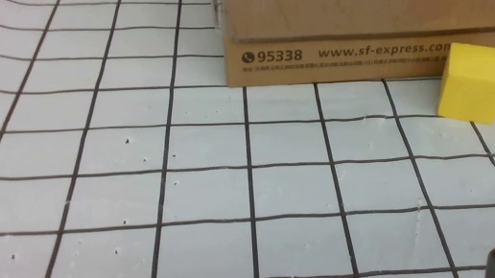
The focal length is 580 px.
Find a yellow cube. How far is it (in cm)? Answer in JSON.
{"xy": [472, 81], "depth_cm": 35.4}
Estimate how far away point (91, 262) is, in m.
0.28
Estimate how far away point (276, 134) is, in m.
0.36
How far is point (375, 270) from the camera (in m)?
0.28
